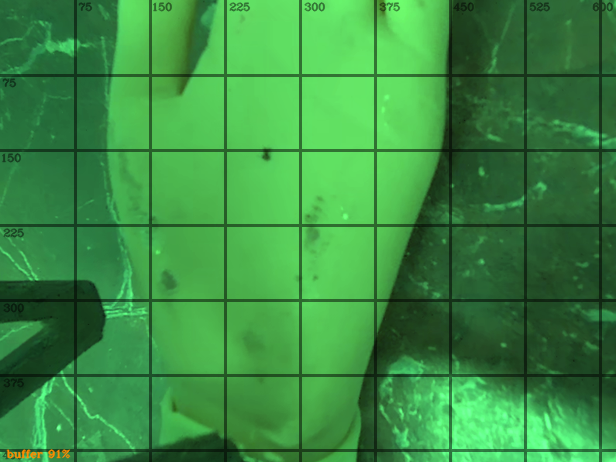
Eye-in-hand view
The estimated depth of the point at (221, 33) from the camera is 13 centimetres.
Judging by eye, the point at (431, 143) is 11 centimetres from the camera.
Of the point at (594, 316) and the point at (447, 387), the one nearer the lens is the point at (594, 316).
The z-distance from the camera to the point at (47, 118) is 22 centimetres.
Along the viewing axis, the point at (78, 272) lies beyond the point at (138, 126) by 9 centimetres.
